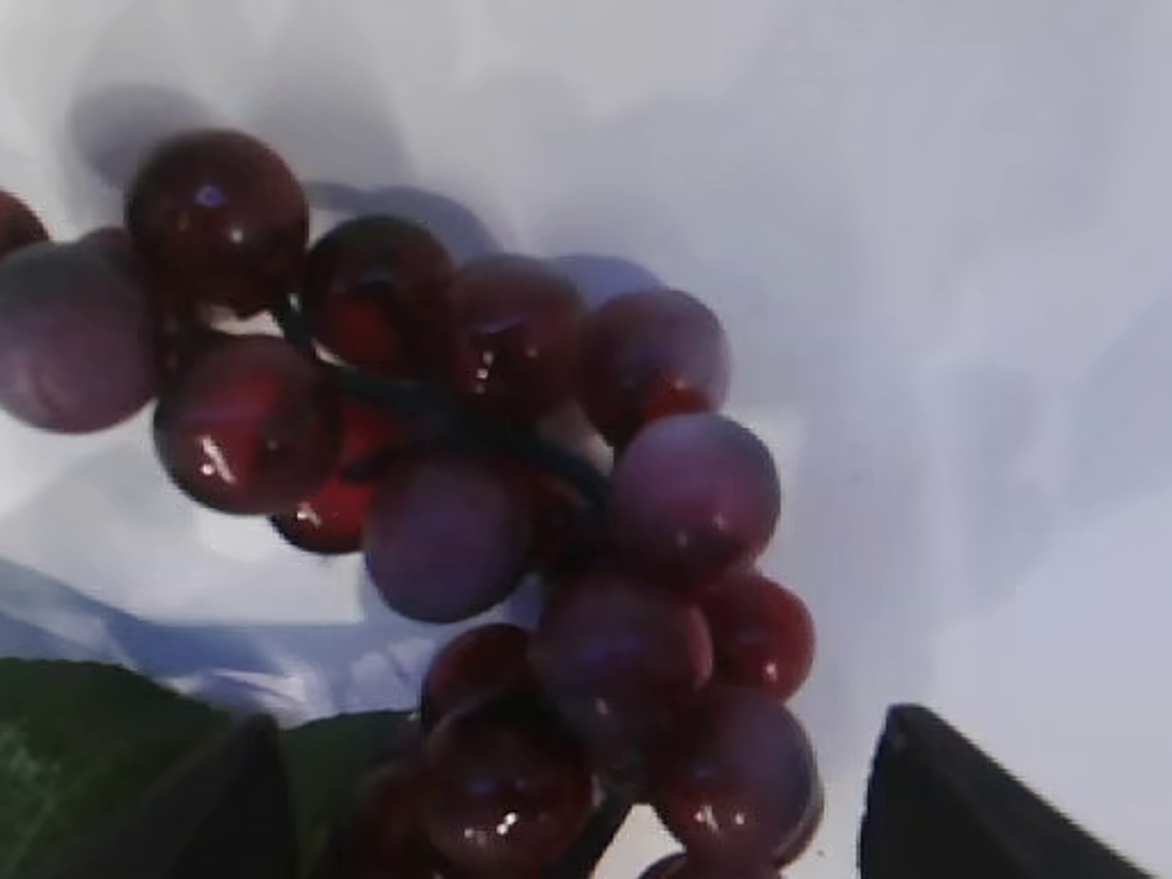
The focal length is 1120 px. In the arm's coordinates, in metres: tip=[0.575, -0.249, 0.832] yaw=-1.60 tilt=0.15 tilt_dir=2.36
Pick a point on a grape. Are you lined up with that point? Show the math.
Grape: pixel (534, 690)
Spot straight below the gripper: (570, 741)
Error right in the image: about -0.004 m
Error up in the image: about 0.008 m
Image right, in the arm's axes = (cos(yaw), sin(yaw)) = (cos(-1.60), sin(-1.60)) = (-0.029, -1.000)
Image up, in the arm's axes = (-sin(yaw), cos(yaw)) = (1.000, -0.029)
Move = error right * image right + error up * image up = -0.004 * (-0.029, -1.000) + 0.008 * (1.000, -0.029) = (0.008, 0.004) m
Target = tip + move = (0.575, -0.249) + (0.008, 0.004) = (0.583, -0.245) m
Distance to move = sqrt(0.008^2 + 0.004^2) = 0.009 m
Lined up (within 0.02 m)? 0.009 < 0.02, so yes
